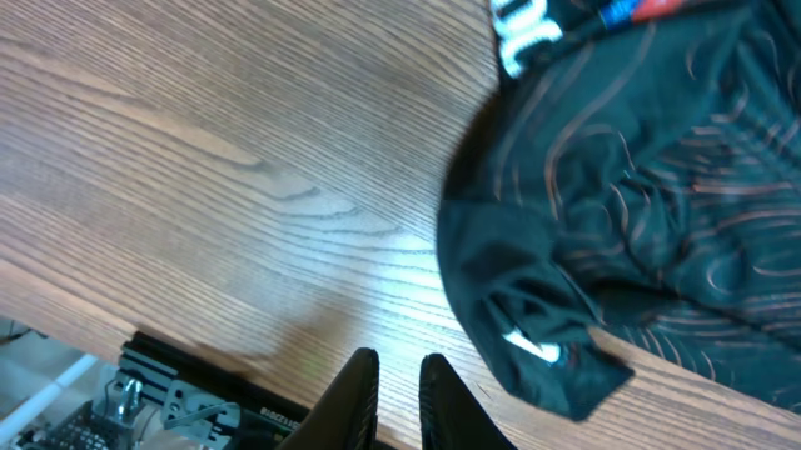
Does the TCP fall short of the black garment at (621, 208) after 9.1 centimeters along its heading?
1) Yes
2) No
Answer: 1
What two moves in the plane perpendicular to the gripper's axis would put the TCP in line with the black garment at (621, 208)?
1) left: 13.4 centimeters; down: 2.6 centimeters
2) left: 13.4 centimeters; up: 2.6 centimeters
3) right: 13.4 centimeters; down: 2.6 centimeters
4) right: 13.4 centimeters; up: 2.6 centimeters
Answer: 3
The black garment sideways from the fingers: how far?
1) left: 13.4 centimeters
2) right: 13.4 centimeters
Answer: 2
